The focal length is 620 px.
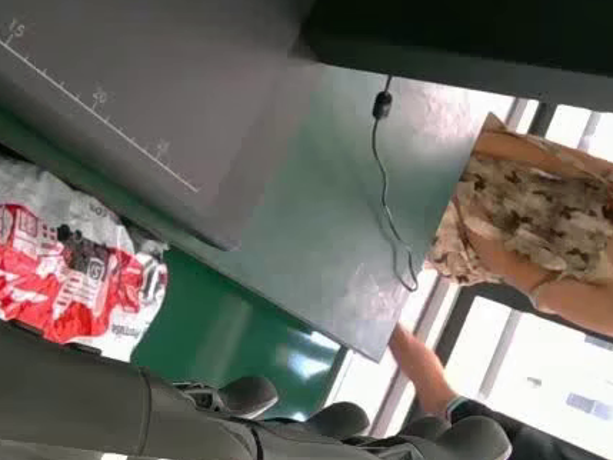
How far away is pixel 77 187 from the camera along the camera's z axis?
334mm

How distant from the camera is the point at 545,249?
1082 millimetres

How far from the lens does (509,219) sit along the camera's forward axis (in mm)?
1126

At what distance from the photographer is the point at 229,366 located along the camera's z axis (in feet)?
1.745

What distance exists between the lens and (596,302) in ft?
3.391
